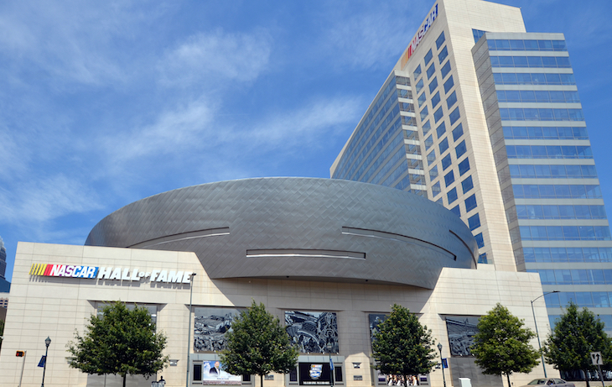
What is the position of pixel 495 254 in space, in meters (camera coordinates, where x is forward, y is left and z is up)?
(76.41, -29.77, -9.65)

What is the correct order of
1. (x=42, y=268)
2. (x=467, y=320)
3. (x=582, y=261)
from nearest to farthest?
1. (x=42, y=268)
2. (x=467, y=320)
3. (x=582, y=261)

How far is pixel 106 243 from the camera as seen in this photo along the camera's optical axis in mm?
54330

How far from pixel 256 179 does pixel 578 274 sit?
185 ft

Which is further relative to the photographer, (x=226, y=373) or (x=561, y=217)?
(x=561, y=217)

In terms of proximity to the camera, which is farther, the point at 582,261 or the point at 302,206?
the point at 582,261

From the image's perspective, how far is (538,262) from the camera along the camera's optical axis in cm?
7494

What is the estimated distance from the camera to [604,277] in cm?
7549

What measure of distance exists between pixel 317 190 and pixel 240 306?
13571mm

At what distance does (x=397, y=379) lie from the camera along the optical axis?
4780 centimetres

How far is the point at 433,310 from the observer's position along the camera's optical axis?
5325cm

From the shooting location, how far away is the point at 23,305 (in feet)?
136

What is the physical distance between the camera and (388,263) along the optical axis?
4970 cm

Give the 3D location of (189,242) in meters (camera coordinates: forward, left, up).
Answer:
(47.99, 11.60, -4.83)

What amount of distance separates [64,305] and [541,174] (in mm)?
71784

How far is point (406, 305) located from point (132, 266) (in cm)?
2856

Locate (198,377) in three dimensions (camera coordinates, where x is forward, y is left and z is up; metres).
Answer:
(43.69, 9.71, -16.55)

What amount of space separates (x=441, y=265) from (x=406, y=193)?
9736 millimetres

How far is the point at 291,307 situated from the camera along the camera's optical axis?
4872 centimetres

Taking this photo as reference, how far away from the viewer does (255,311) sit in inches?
1596

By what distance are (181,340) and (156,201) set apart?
14.2 metres

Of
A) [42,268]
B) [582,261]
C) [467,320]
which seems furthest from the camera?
[582,261]
